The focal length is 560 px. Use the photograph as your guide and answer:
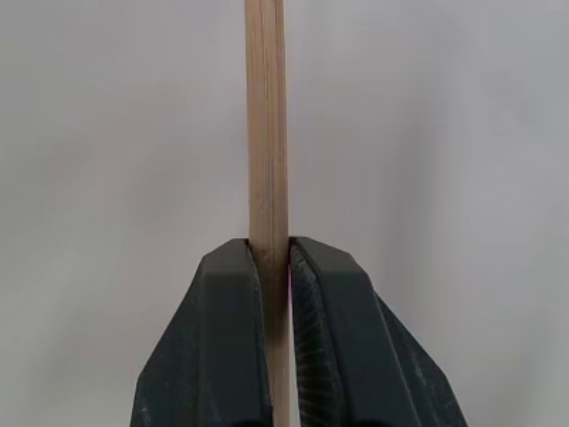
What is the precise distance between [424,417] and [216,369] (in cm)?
2.3

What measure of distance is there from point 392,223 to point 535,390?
63 millimetres

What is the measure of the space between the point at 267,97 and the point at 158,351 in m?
0.050

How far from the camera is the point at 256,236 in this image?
3.85 inches

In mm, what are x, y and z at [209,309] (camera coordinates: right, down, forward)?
(-10, 12, 71)

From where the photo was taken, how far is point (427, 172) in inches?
6.82

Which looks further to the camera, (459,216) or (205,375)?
(459,216)

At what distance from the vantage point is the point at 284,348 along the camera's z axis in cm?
9.6

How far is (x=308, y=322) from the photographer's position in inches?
3.07

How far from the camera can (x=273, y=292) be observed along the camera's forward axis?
0.096m

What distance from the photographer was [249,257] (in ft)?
0.282

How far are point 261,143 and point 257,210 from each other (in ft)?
0.039

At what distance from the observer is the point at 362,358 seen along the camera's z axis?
0.067 meters

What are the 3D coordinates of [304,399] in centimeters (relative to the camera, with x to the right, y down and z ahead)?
(0.3, 2.6, 7.9)

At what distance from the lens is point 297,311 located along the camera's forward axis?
0.280 ft

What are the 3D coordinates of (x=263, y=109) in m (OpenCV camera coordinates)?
(-0.004, -0.018, 0.100)

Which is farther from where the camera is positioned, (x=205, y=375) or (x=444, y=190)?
(x=444, y=190)

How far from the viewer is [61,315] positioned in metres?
0.124

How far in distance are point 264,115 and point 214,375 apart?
0.051m

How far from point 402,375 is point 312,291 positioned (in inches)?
0.65
